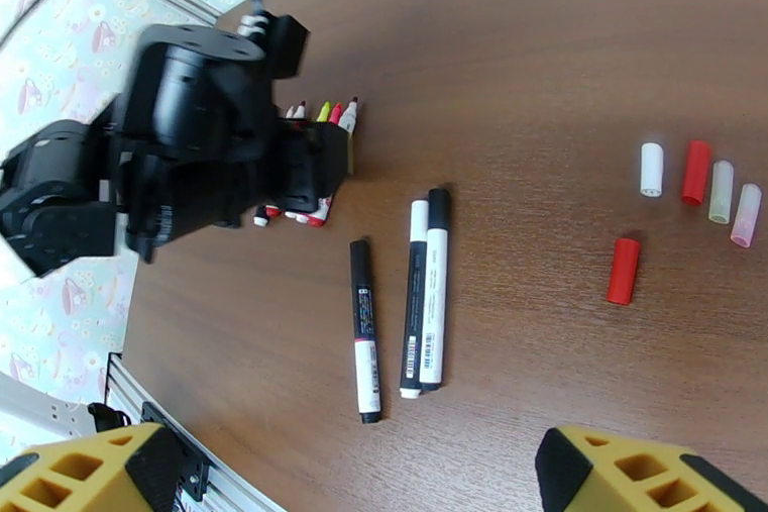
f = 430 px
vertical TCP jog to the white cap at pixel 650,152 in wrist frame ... Up by 3.1 centimetres
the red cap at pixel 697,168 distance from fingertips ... 23.9 centimetres
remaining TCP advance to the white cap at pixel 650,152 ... 15.8 centimetres
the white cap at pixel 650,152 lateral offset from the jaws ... Right by 17.2 centimetres
